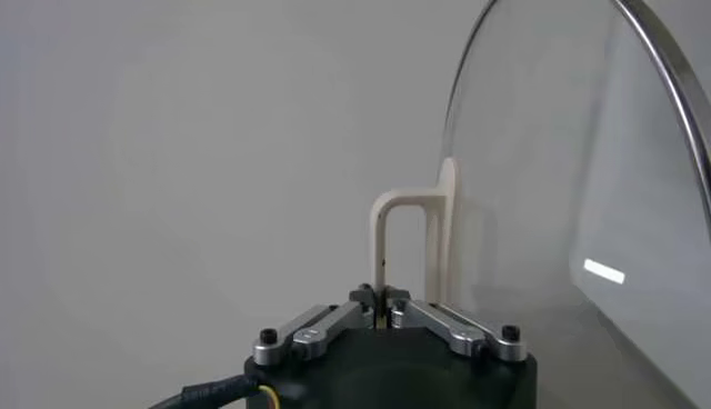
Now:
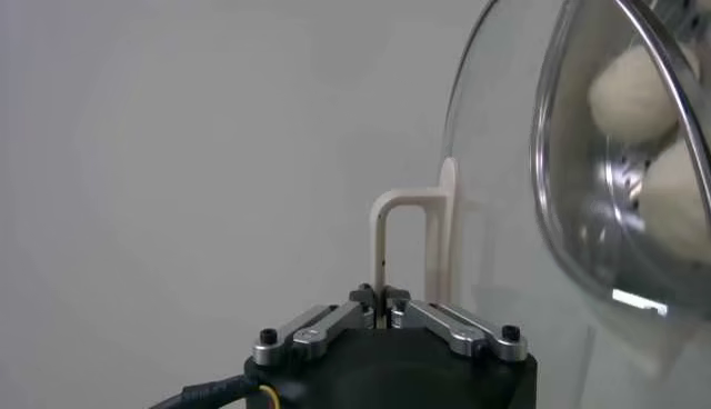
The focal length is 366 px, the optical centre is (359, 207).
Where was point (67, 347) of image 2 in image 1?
[77, 190]
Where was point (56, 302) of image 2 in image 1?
[60, 148]
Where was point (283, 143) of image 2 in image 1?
out of view
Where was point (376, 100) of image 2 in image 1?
out of view
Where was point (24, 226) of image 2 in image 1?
[18, 73]
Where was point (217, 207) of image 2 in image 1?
[189, 25]
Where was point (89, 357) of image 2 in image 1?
[97, 198]
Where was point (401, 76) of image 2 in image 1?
out of view
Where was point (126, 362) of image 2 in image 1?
[129, 199]
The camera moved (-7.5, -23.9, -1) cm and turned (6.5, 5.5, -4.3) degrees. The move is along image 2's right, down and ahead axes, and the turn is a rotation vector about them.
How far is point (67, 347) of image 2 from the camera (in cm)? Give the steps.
Same point in image 1: (77, 190)
Lens distortion: small
Corrected for the turn = (77, 190) rotated by (-6.5, -5.5, 4.3) degrees = (18, 208)
Parallax in y = 208 - 347 = -139 px
Pixels from centre = 208 - 207 = 1 px
Depth = (focal length · move down - pixels from centre · move ahead) / parallax = (366 · (-23.9) - 1 · (-1)) / (-139) = (-8747.4 - (-1)) / (-139) = -8746.4 / (-139) = 62.9 cm
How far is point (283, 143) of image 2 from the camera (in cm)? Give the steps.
Same point in image 1: out of view, so can't triangulate
Depth by eye ≈ 55.2 cm
